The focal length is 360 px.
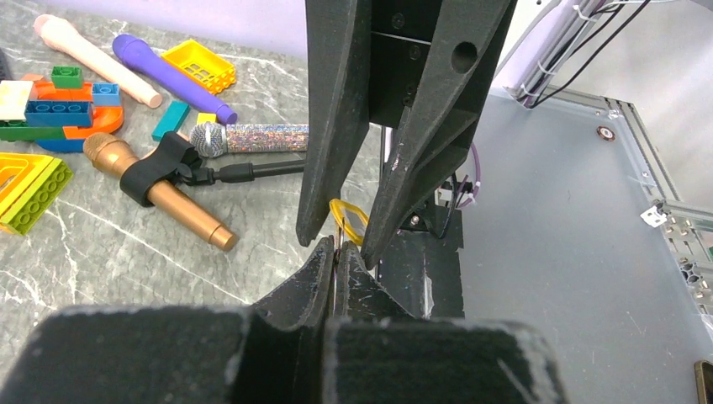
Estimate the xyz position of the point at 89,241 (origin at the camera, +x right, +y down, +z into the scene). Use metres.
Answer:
(-0.319, 0.045, 0.431)

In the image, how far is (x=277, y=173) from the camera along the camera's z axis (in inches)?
19.20

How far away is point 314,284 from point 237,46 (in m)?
0.691

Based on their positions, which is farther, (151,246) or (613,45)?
(613,45)

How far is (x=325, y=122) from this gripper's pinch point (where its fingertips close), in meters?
0.050

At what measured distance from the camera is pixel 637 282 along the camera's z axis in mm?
554

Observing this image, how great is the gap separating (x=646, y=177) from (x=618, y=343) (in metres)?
0.381

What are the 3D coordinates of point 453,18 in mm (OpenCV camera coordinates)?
(31, -58, 113)

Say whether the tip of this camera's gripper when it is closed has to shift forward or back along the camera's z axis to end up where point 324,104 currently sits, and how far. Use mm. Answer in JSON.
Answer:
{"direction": "back", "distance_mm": 18}

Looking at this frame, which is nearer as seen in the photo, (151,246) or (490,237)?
(151,246)

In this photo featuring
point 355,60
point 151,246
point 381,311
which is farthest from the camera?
point 151,246

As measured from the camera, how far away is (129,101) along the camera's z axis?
55.6 centimetres

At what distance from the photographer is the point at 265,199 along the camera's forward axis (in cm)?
51.0

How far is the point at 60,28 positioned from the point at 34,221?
324mm

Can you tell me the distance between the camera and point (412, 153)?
0.410 feet

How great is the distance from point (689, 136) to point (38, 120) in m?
1.478

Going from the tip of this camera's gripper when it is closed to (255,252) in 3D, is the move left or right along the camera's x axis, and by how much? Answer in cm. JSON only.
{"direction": "left", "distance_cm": 12.2}

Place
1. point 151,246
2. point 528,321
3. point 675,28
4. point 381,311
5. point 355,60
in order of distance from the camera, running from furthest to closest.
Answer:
point 675,28 > point 528,321 > point 151,246 > point 355,60 > point 381,311

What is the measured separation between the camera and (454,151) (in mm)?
168

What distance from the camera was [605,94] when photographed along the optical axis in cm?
90.2

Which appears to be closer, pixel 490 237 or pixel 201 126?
pixel 201 126

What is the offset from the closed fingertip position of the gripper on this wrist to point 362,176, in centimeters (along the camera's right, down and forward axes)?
(1.7, -6.1, 41.5)

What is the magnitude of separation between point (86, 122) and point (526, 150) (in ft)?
2.279

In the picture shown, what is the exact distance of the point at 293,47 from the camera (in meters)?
0.717

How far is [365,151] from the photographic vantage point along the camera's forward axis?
595 millimetres

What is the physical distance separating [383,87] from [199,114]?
0.447 meters

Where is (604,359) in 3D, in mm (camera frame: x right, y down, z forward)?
(328, 205, 474)
